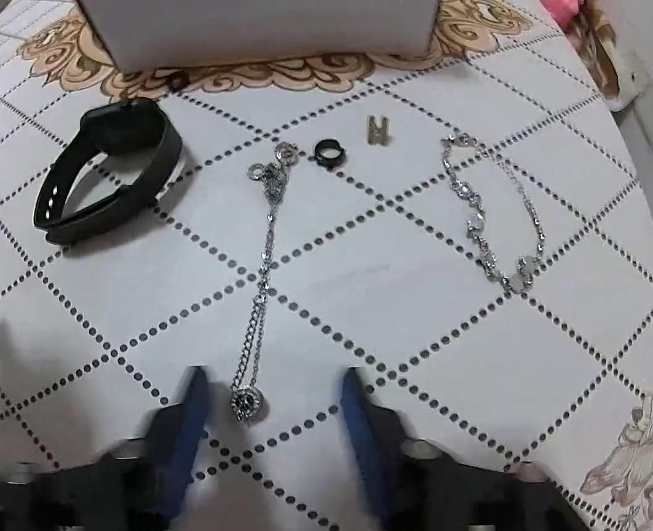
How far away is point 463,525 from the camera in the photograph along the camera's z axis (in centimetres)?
5.6

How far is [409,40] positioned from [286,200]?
116mm

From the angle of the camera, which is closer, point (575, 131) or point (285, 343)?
point (285, 343)

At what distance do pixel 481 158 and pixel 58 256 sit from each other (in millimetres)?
201

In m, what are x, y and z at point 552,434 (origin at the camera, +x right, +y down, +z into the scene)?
(0.094, 0.065, 0.122)

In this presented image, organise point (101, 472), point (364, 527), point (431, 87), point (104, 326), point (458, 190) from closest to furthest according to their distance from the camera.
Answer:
point (101, 472), point (364, 527), point (104, 326), point (458, 190), point (431, 87)

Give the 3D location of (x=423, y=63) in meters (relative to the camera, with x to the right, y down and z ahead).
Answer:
(0.057, -0.112, 0.185)

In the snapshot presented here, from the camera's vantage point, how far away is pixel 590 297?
0.142 meters

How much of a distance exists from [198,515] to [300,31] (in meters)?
0.222

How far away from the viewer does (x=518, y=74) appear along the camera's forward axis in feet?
0.618

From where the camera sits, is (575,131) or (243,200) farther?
(575,131)

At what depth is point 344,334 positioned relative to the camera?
0.441 ft

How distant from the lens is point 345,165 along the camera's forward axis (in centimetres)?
15.9

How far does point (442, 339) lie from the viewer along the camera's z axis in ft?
0.442

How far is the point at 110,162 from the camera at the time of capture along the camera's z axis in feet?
0.520

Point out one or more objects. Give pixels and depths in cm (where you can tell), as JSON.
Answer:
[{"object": "dark ring", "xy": [177, 80]}, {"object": "open white cardboard box", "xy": [264, 15], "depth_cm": 15.7}, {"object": "silver clip", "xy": [377, 130], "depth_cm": 16.6}, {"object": "silver pendant necklace", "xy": [264, 260]}, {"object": "small black ring", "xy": [327, 151]}, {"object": "silver bracelet", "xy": [497, 211]}]

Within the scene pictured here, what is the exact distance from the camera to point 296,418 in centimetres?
12.4
